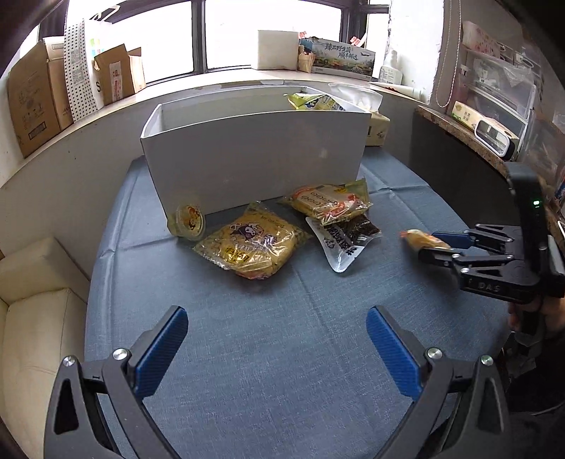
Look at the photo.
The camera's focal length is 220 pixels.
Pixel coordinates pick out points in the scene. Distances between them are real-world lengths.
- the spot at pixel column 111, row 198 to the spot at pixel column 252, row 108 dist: 42.2 centimeters
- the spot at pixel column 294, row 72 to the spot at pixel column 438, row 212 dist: 61.7 centimeters
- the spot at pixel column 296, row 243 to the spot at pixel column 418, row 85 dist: 82.0 centimeters
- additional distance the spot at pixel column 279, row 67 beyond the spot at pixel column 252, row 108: 27.1 centimeters
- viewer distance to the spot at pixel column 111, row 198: 43.8 centimeters
